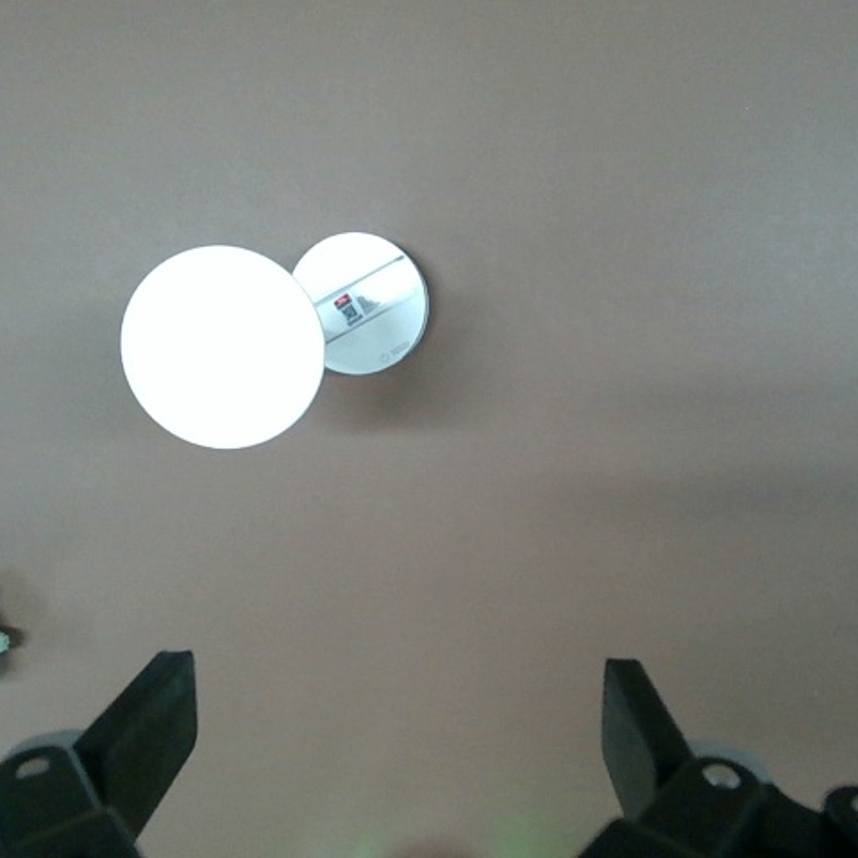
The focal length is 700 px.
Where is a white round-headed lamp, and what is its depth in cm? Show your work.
Pixel: (220, 331)
Opposite edges: (122, 346), (324, 346)
Apparent size = 324 − 122 = 202 px
True size ≈ 11.5 cm
Depth = focal length × true size / apparent size = 700 × 11.5 / 202 = 39.9 cm
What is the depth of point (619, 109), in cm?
57.5
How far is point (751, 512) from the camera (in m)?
0.627
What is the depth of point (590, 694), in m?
0.666
